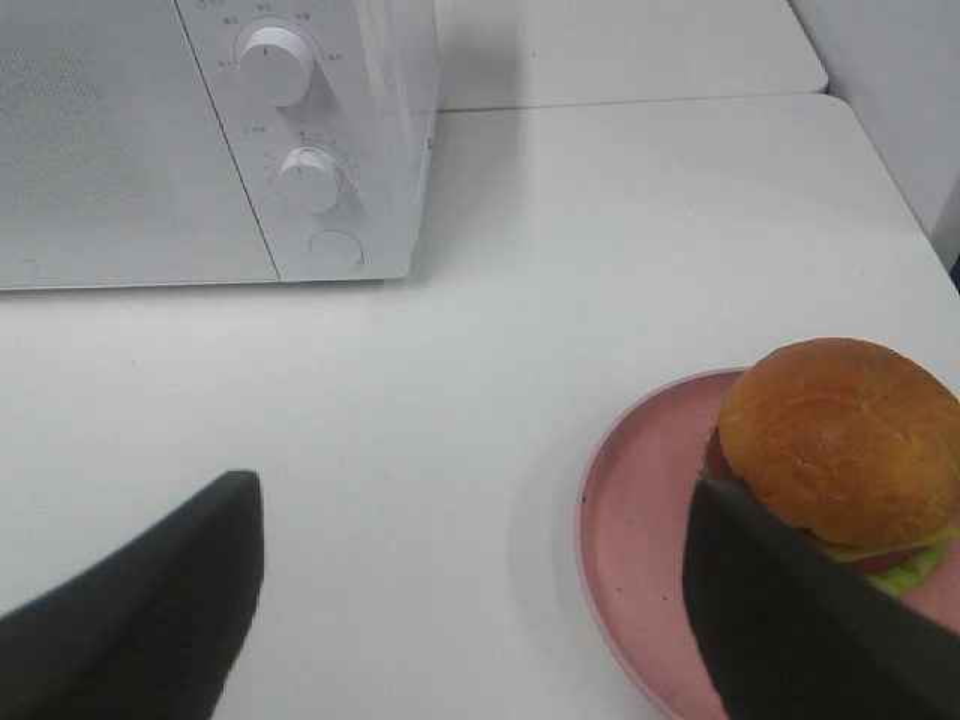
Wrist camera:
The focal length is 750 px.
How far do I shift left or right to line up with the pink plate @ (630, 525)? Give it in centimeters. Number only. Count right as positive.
8.3
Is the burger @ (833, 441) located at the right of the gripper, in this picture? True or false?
True.
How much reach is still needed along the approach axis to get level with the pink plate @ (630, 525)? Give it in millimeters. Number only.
225
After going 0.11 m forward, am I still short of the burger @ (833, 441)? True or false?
True.
